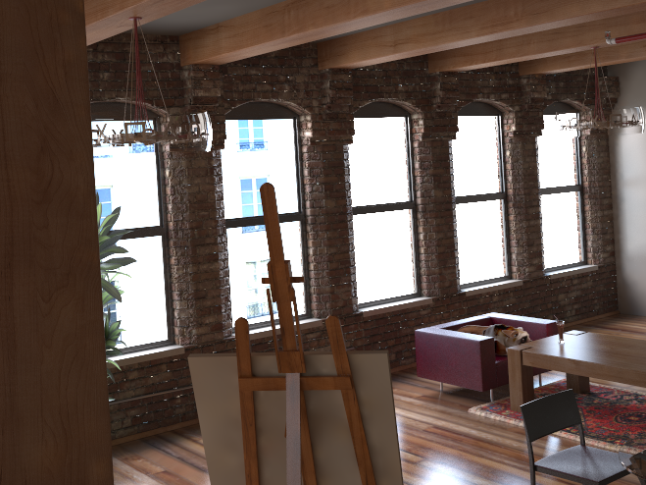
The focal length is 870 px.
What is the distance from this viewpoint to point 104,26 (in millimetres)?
5413

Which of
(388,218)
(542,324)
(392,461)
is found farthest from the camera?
(388,218)

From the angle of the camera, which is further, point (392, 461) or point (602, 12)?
point (602, 12)

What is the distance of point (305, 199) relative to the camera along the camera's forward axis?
863 cm

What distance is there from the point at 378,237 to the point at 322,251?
2.82 ft

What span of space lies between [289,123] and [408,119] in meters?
1.53

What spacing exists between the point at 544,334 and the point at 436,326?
39.8 inches

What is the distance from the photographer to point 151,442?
743 centimetres

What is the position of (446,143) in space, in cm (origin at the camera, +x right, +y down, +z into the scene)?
(137, -109, 951)

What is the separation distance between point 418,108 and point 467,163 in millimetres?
1141

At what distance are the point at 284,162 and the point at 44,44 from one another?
634 cm

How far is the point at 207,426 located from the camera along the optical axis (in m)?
3.13

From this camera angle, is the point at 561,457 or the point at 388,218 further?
the point at 388,218

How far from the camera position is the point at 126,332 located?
7656mm

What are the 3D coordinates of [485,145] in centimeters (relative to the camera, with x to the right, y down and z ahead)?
(193, -114, 1015)

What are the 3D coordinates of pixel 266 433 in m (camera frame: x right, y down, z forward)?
(-0.19, 0.65, 3.09)

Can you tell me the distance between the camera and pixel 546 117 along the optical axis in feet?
35.4

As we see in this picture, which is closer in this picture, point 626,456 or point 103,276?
point 626,456

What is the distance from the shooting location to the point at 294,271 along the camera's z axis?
8624mm

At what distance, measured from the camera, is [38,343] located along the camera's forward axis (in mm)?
2234

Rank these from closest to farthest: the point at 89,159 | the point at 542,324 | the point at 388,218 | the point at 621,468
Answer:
the point at 89,159, the point at 621,468, the point at 542,324, the point at 388,218

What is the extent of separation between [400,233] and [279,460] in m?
6.41

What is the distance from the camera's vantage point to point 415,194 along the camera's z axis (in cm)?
948
